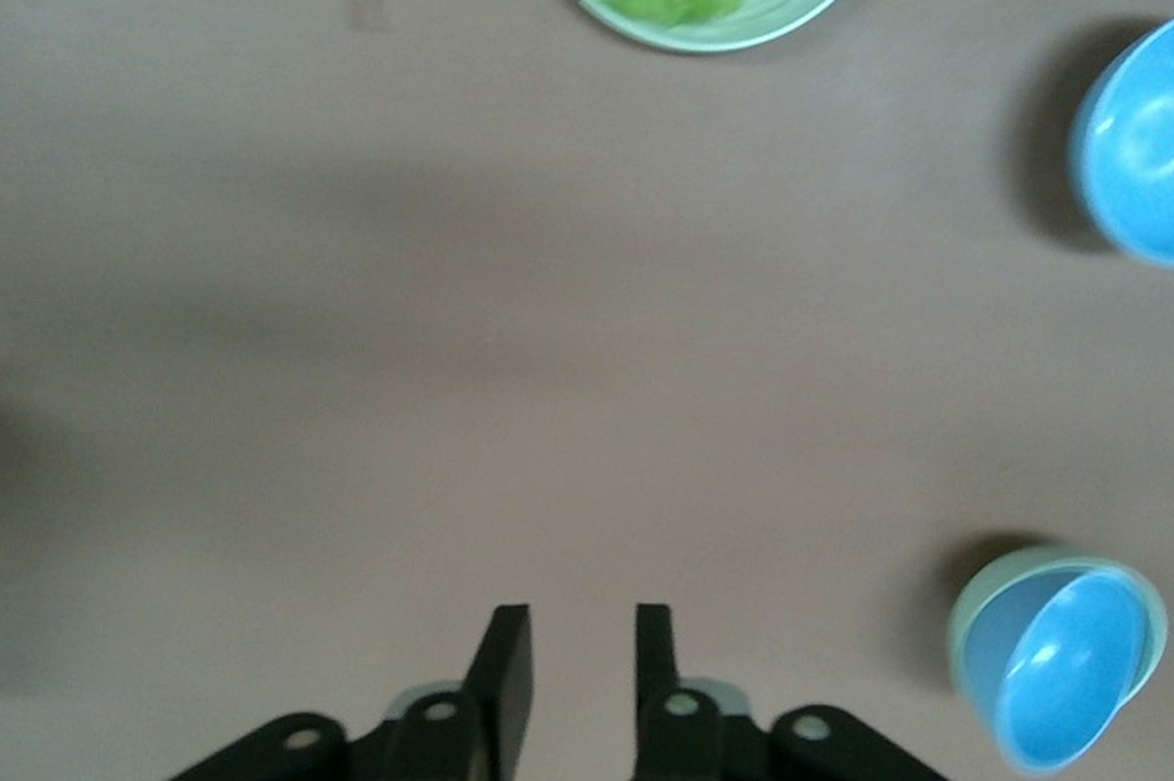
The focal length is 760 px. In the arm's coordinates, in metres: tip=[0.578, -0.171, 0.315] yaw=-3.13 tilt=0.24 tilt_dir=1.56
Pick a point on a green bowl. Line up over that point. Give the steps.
Green bowl: at (969, 612)
Spot straight below the gripper: (615, 295)
Error right in the picture ≈ 0.223 m
Error up in the picture ≈ -0.202 m
Picture right, in the arm's axes = (cos(yaw), sin(yaw)) = (cos(-3.13), sin(-3.13)) = (-1.000, -0.012)
Picture up, in the arm's axes = (-sin(yaw), cos(yaw)) = (0.012, -1.000)
Move = error right × picture right + error up × picture up = 0.223 × (-1.000, -0.012) + (-0.202) × (0.012, -1.000) = (-0.225, 0.199) m
Target = tip + move = (0.578, -0.171) + (-0.225, 0.199) = (0.353, 0.028) m
Length of the move = √((-0.225)² + 0.199²) = 0.300 m
Already lined up (within 0.02 m)? 0.300 ≥ 0.02, so no
